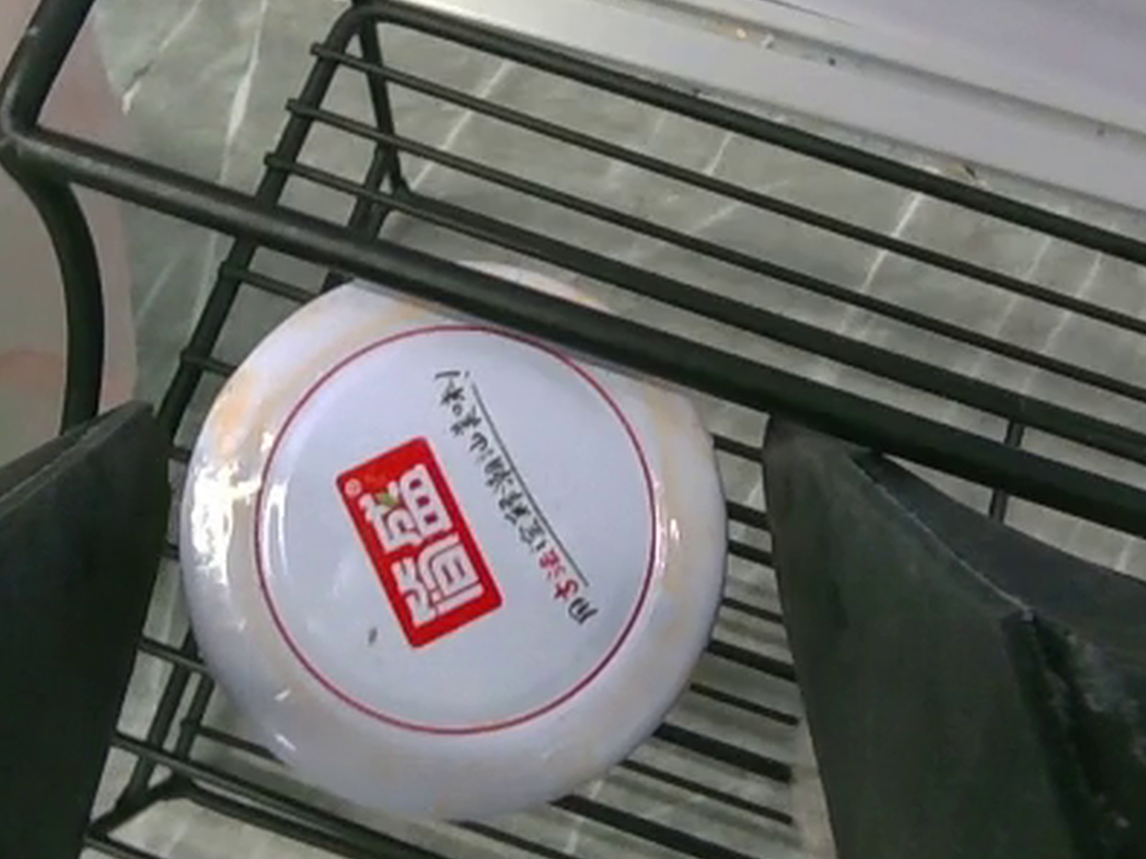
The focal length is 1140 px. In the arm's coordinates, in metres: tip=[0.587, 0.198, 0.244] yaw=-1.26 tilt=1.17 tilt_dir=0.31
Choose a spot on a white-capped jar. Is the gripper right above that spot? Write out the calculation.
White-capped jar: at (454, 558)
Where the gripper would land: (463, 432)
Gap right in the picture ≈ 0.000 m
Gap up in the picture ≈ -0.017 m
Picture right, in the arm's axes = (cos(yaw), sin(yaw)) = (cos(-1.26), sin(-1.26)) = (0.306, -0.952)
Picture up, in the arm's axes = (-sin(yaw), cos(yaw)) = (0.952, 0.306)
Move = gap right · picture right + gap up · picture up = 0.000 · (0.306, -0.952) + (-0.017) · (0.952, 0.306) = (-0.016, -0.005) m
Target = tip + move = (0.587, 0.198) + (-0.016, -0.005) = (0.571, 0.193) m
Length of the move = √((-0.016)² + (-0.005)²) = 0.017 m
Lined up (within 0.02 m)? 0.017 < 0.02, so yes
